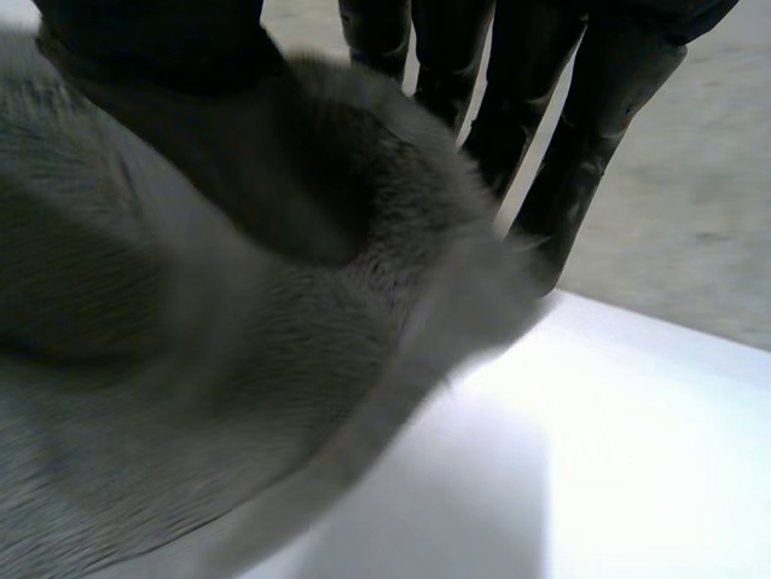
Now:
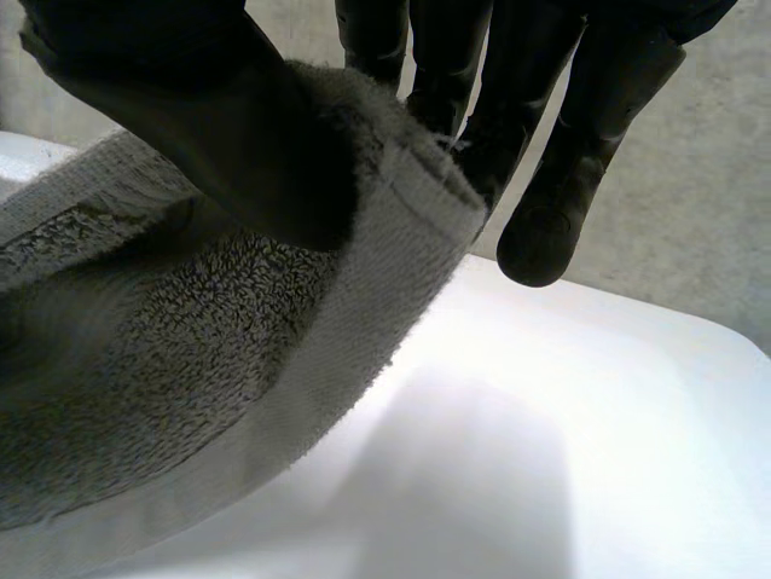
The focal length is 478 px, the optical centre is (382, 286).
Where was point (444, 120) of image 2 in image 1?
moved
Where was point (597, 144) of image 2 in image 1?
on the gripper
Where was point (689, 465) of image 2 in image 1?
out of view
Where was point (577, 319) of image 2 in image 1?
[748, 384]
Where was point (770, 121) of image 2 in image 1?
out of view
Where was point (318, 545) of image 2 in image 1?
out of view
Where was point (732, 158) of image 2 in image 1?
out of view
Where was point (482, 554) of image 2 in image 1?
out of view
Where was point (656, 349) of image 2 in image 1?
out of view
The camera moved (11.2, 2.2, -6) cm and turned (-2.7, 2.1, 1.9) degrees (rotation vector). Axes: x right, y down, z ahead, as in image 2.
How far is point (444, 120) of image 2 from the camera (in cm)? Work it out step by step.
Match in image 1: it moved, so can't triangulate
Estimated depth ≈ 14.3 cm
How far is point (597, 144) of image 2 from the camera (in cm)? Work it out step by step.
Match in image 1: it moves with the camera, so can't triangulate
Estimated depth ≈ 11.8 cm
